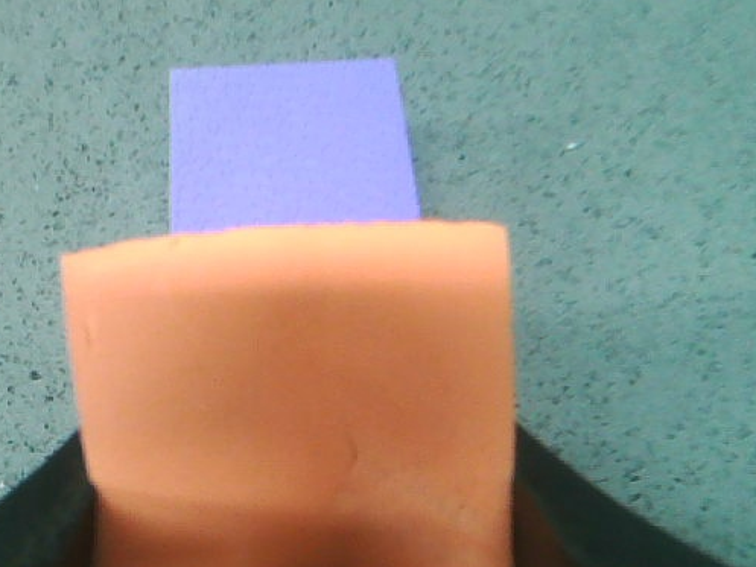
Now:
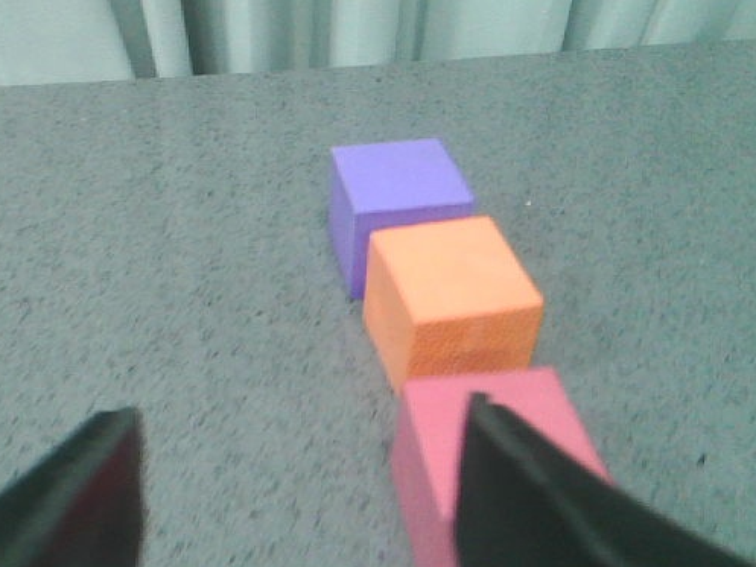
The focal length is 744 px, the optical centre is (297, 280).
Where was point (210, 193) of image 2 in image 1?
[12, 80]
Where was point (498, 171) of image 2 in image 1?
[531, 64]
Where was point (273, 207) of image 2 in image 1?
[113, 121]
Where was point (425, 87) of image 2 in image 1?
out of view
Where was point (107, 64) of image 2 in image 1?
out of view
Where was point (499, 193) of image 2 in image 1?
[522, 120]
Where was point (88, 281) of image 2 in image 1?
out of view
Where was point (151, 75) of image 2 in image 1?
out of view
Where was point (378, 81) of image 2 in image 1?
out of view
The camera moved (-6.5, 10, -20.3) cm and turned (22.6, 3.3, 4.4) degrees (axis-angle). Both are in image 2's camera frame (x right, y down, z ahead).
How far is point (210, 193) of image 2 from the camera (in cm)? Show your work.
Same point in image 1: (12, 80)
Lens distortion: small
Without the rotation = (12, 80) rotated by (-22.6, -3.3, -4.4) degrees = (-35, 401)
Parallax in x = -35 - 210 = -245 px
Pixels from centre = -35 - 297 = -332 px
Depth = (focal length * move right - pixels from centre * move ahead) / parallax = (744 * (-6.5) - (-332) * (-20.3)) / (-245) = (-4836 - 6739.6) / (-245) = -11575.6 / (-245) = 47.2 cm
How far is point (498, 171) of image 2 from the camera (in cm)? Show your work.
Same point in image 1: (531, 64)
Lens distortion: small
Without the rotation = (531, 64) rotated by (-22.6, -3.3, -4.4) degrees = (471, 350)
Parallax in y = 350 - 171 = 179 px
Pixels from centre = 350 - 280 = 70 px
Depth = (focal length * move down - pixels from centre * move ahead) / parallax = (744 * 10 - 70 * (-20.3)) / 179 = (7440 - (-1421)) / 179 = 8861 / 179 = 49.5 cm
